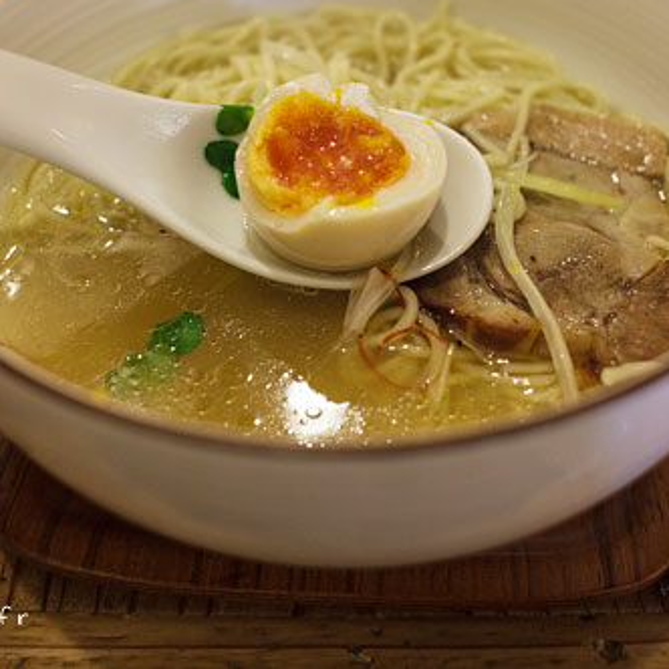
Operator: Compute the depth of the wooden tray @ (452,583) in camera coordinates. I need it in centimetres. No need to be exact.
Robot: 24 centimetres or so.
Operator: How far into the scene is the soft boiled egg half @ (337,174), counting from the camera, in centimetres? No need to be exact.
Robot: The depth is 27 centimetres.
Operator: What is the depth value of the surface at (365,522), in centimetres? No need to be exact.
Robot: 21 centimetres from the camera.
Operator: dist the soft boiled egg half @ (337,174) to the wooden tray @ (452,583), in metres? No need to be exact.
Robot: 0.09 metres or so.
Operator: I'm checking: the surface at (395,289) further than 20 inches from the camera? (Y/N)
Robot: N.
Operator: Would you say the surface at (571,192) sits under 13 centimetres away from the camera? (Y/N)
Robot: N.
